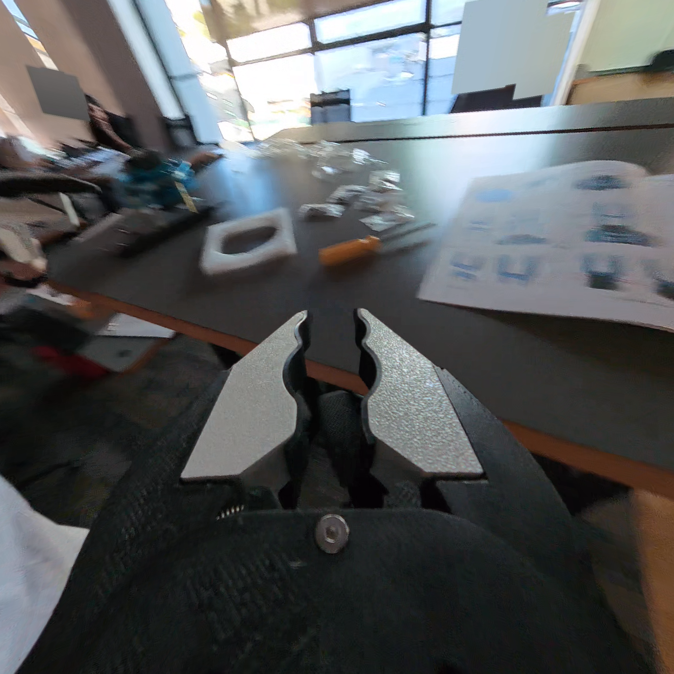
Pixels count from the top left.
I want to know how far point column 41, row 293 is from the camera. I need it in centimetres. About 107.6cm
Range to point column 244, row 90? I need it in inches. About 146.3in
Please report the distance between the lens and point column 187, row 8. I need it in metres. About 3.323m
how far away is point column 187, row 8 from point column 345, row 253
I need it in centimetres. About 511.9cm
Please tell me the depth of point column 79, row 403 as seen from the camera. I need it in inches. About 68.8in
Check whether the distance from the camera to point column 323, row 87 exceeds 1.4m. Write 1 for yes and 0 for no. 1
